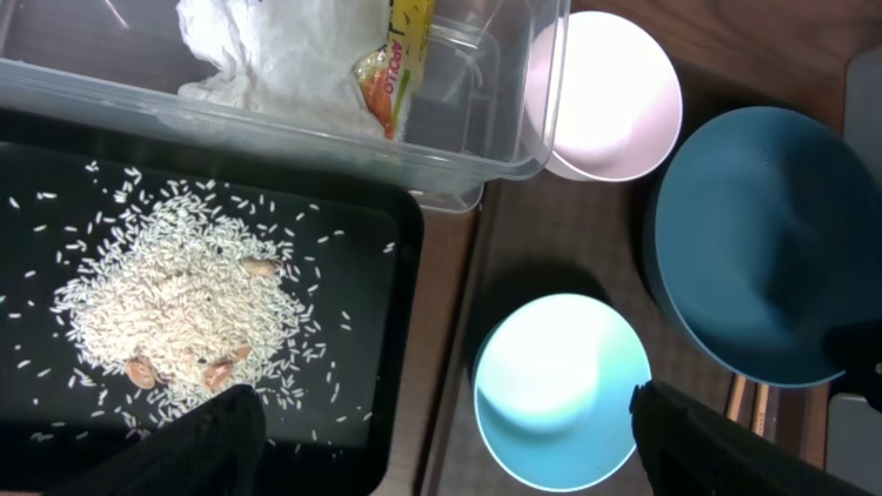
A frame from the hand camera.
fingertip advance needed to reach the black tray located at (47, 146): 194 mm
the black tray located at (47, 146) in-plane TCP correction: 238 mm to the left and 10 mm up
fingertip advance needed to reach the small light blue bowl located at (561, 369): 179 mm
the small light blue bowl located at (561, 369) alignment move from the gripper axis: 84 mm to the right and 147 mm down
